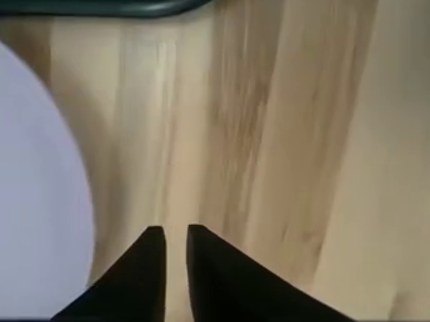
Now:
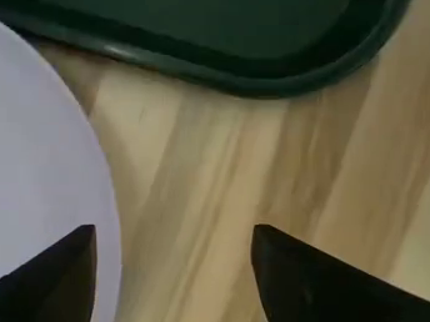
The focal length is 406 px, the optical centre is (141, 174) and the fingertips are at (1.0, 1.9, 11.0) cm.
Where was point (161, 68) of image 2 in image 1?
[95, 13]
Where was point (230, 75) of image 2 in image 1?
[151, 2]
